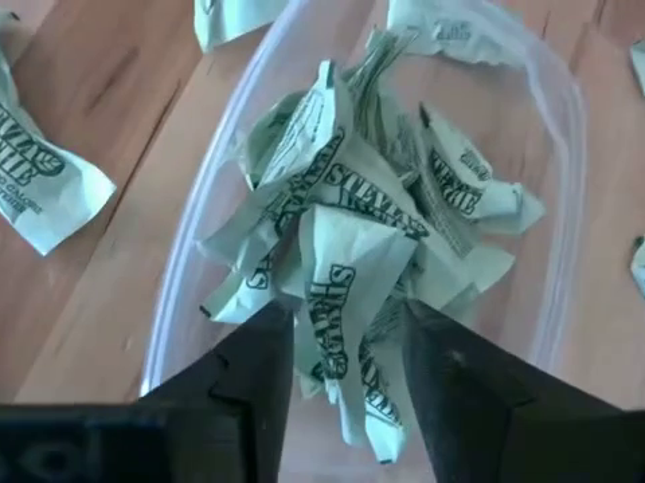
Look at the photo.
Exercise: find the lateral displacement from the fingertips to the pale green-and-white Stevia packet at x=46, y=188. Answer: left: 8.4 centimetres
The pale green-and-white Stevia packet at x=46, y=188: how far above or below the gripper axis, as the wrist camera sees it? Answer: up: 2.9 centimetres
Suppose you drive the end effector forward by 4 centimetres. Would you still come up short of the pale green-and-white Stevia packet at x=46, y=188? Answer: no
